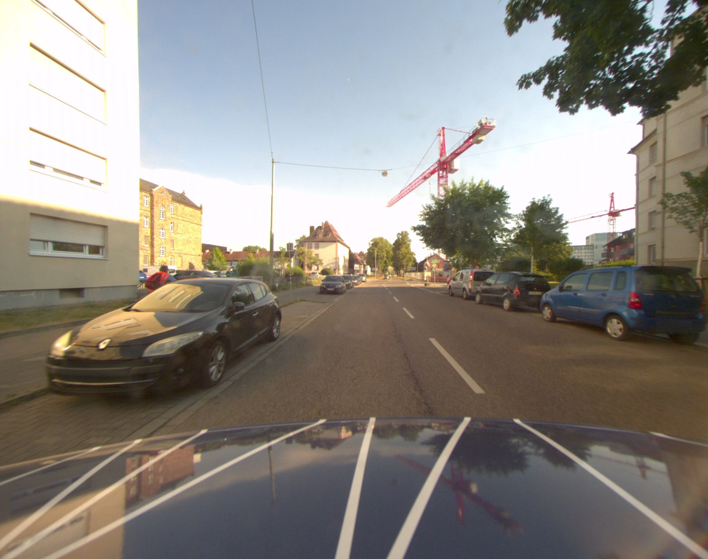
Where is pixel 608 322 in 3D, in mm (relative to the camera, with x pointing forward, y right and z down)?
(5845, 5679, 953)

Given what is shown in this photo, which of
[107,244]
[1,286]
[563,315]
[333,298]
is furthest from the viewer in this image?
[333,298]

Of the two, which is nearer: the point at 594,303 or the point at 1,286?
the point at 594,303

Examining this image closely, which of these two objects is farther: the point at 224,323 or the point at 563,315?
the point at 563,315

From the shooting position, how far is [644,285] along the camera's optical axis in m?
5.44

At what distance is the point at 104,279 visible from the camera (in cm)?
1223

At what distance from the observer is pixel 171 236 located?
63.3 metres

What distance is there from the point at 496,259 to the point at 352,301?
17383 millimetres

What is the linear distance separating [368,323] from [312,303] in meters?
6.21

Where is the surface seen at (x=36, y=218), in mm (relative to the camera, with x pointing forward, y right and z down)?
(10098, -10492, -2045)

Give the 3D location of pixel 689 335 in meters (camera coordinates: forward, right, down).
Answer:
(5.22, 6.84, 1.14)

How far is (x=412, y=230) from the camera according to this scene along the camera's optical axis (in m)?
27.9

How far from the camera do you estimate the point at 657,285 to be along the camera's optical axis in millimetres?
5524

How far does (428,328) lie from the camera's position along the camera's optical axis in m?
8.81

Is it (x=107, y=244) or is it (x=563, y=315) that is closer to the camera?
(x=563, y=315)

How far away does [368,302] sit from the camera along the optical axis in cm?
1621

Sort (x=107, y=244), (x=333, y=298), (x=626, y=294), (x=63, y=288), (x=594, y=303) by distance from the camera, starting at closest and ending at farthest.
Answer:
(x=626, y=294) → (x=594, y=303) → (x=63, y=288) → (x=107, y=244) → (x=333, y=298)

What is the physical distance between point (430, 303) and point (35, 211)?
1633cm

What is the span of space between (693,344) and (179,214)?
76815 mm

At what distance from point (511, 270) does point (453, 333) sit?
1010 inches

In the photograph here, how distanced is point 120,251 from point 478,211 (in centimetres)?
2548

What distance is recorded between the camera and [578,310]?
678 cm

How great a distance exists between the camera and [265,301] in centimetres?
648
